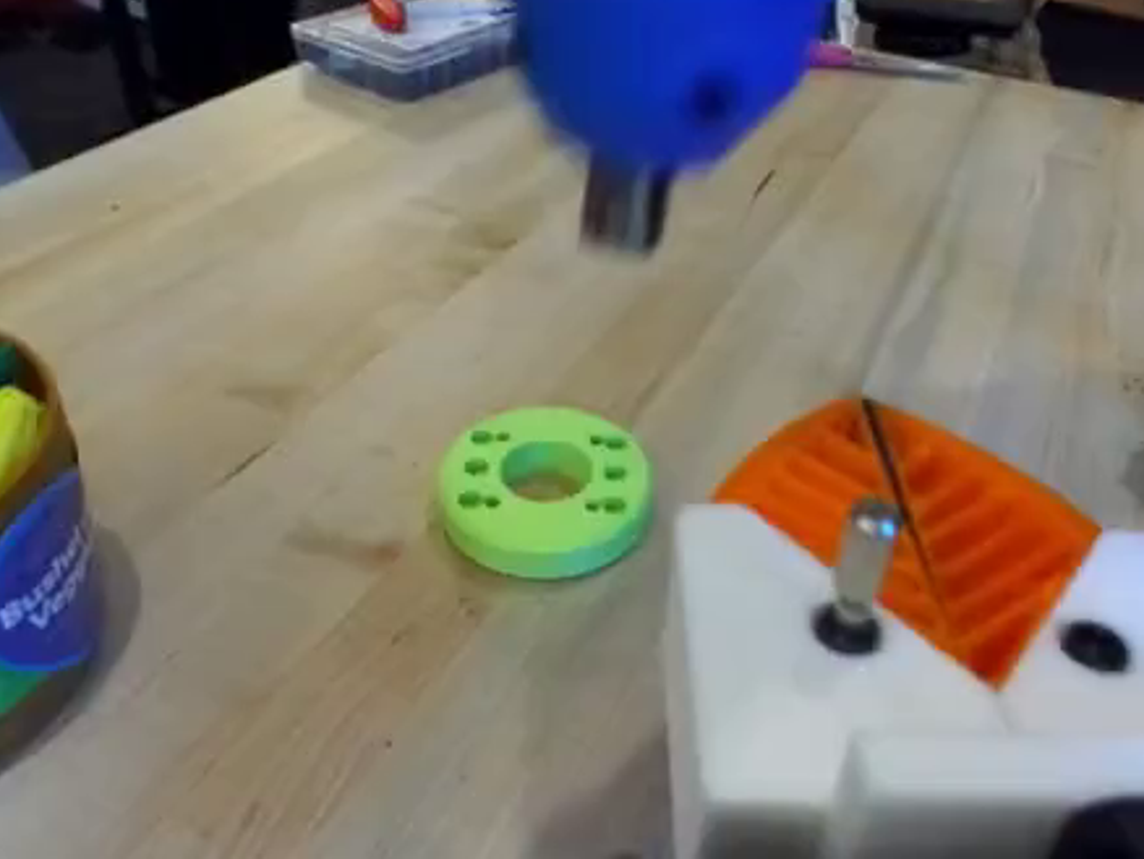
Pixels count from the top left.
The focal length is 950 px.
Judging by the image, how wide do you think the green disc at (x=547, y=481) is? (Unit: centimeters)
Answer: about 8.5 centimeters
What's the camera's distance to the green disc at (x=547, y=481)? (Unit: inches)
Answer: about 16.2 inches
